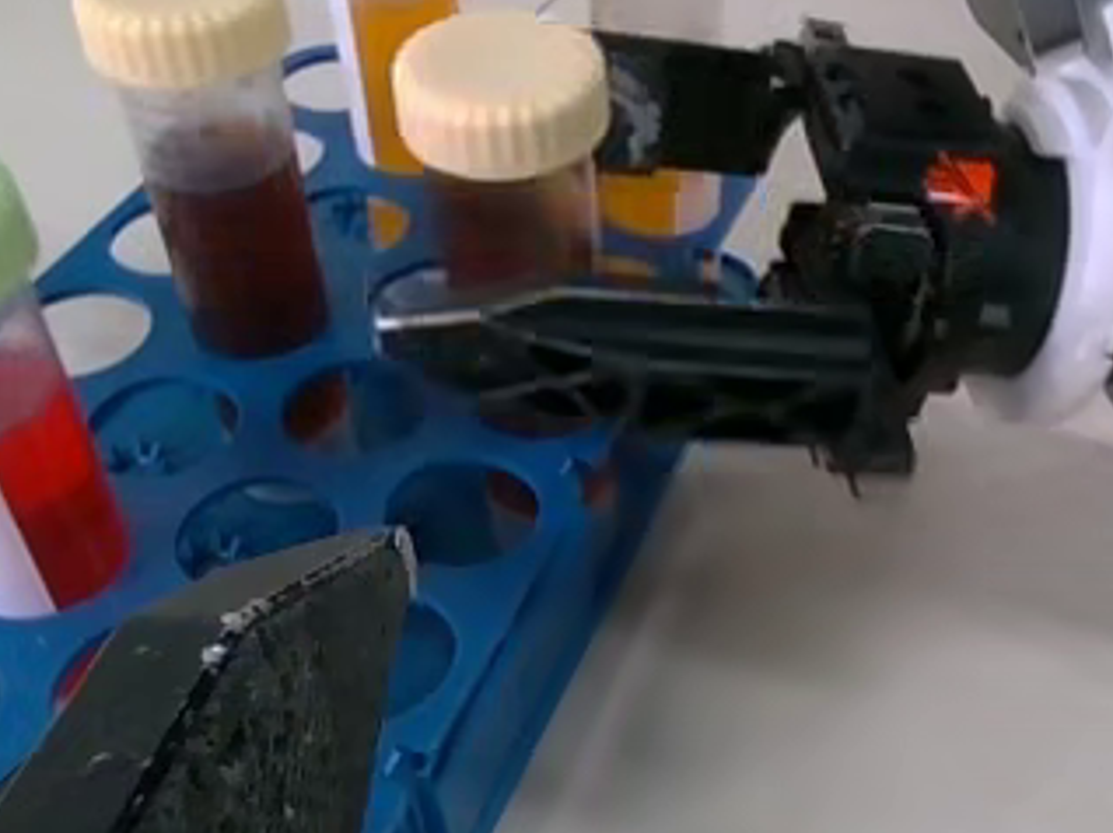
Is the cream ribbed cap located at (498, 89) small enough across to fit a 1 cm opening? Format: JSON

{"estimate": false}

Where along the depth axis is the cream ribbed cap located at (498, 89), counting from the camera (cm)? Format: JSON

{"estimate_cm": 21.9}

